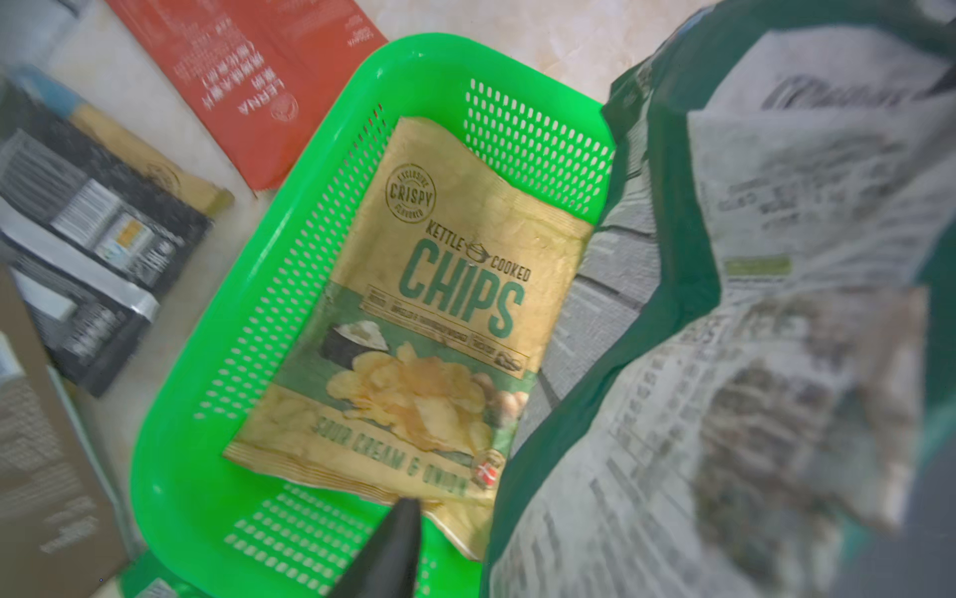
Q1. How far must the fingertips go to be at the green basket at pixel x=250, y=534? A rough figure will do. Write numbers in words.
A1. Twenty-one centimetres.

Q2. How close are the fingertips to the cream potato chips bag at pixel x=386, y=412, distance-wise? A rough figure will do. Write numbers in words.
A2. Eighteen centimetres.

